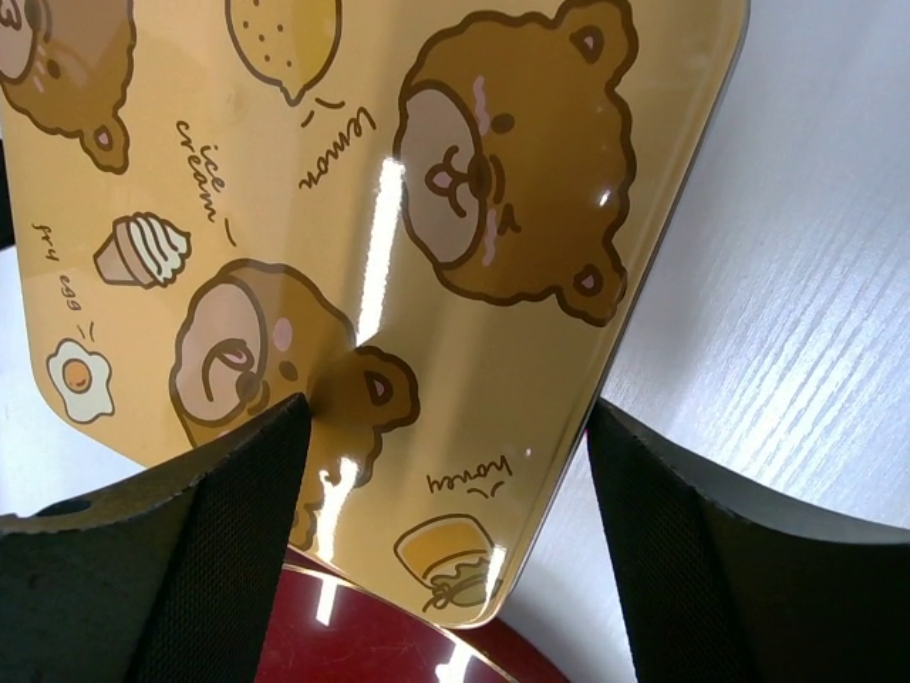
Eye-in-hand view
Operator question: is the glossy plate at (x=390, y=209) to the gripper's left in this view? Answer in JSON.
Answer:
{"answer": true}
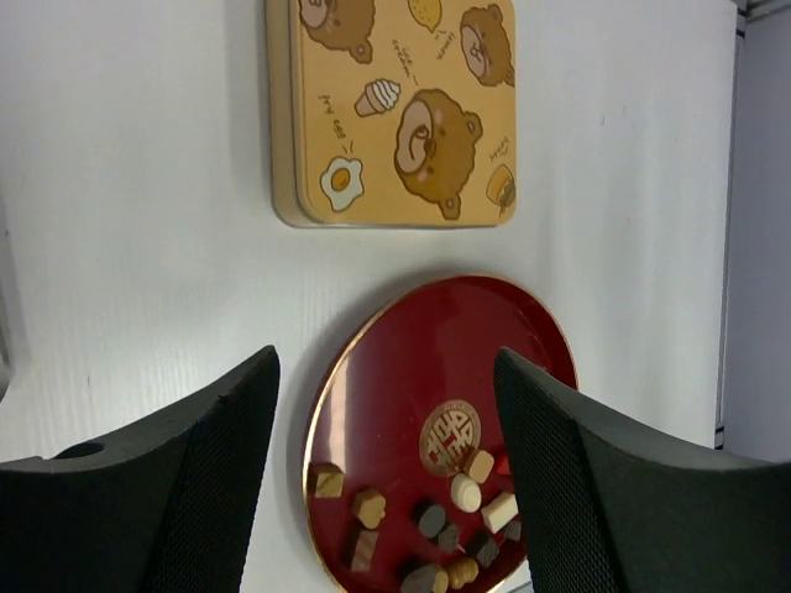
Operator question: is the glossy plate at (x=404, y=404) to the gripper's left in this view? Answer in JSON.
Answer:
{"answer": false}
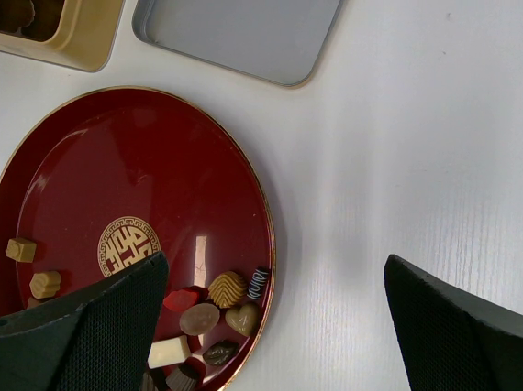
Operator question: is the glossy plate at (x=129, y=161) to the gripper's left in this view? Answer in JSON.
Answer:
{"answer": true}
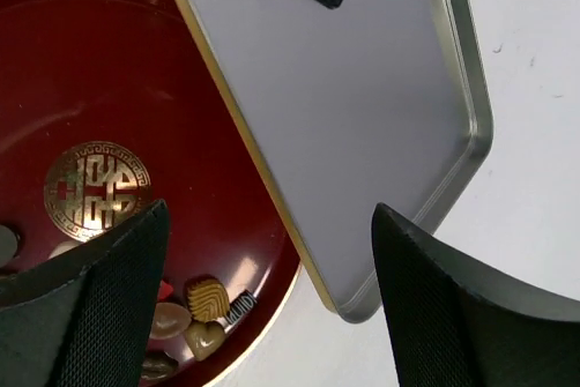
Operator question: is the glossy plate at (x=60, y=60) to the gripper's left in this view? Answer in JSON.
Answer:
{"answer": true}
